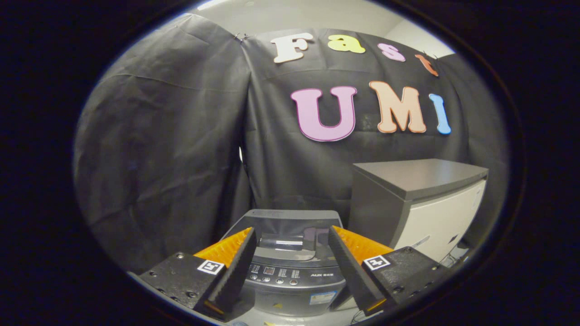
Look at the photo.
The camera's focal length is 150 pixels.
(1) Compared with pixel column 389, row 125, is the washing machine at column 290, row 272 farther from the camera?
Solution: no
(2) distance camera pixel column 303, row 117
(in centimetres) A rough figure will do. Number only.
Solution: 58
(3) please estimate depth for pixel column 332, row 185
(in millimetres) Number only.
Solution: 576
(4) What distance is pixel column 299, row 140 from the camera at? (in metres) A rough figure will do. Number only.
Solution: 0.58
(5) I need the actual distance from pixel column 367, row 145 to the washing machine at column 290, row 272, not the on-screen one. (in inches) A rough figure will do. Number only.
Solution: 22
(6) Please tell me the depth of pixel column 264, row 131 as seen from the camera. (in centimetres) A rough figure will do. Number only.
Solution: 60
